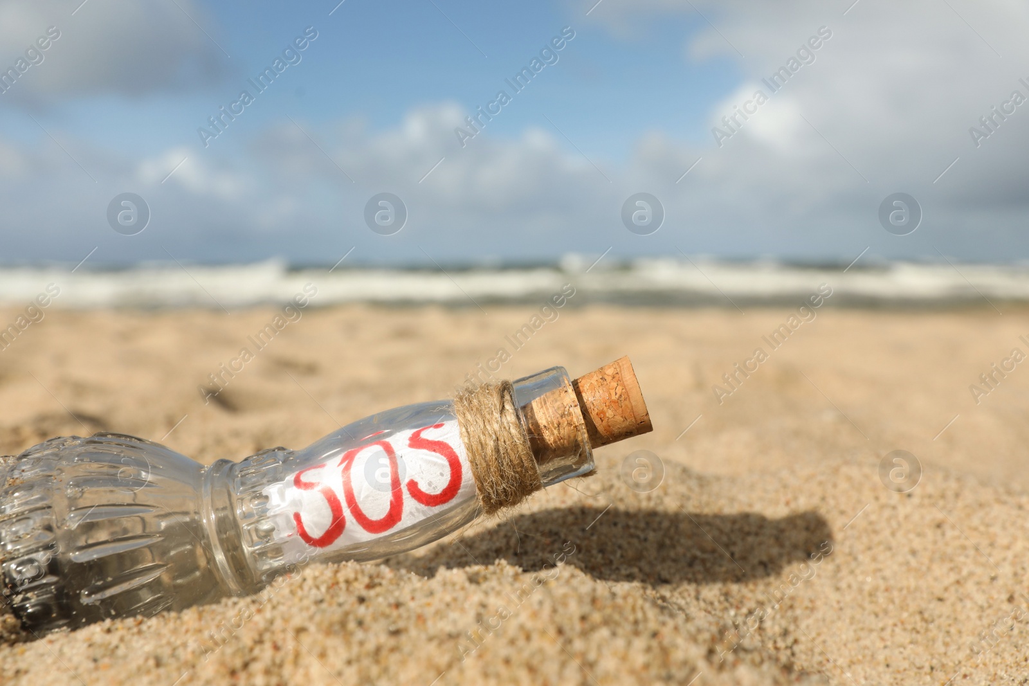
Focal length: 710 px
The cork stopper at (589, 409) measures 2 cm across.
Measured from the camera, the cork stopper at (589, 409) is 18 cm away.
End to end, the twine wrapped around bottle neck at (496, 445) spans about 3 cm.
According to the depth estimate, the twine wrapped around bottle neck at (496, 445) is 17 cm from the camera.
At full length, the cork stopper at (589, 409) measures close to 3 cm.
